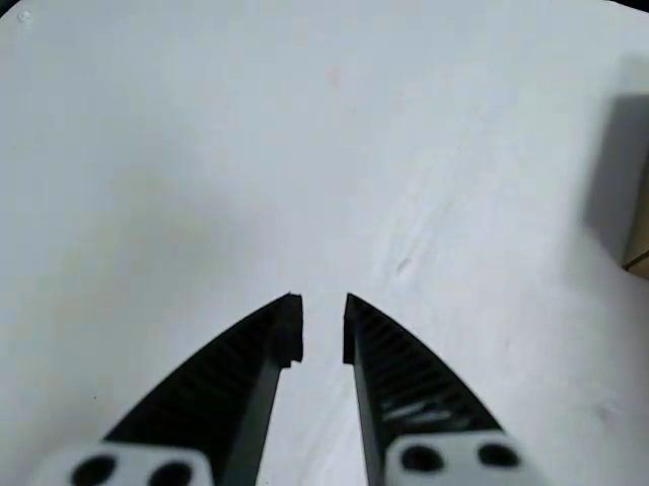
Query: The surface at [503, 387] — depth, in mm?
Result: 248 mm.
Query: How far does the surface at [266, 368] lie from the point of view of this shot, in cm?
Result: 10.5 cm.
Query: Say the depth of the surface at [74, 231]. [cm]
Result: 28.0 cm.
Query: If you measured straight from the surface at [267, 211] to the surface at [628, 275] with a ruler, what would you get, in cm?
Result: 21.7 cm.
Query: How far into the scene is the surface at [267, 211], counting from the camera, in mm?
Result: 284 mm.
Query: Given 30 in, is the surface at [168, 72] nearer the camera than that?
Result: Yes.
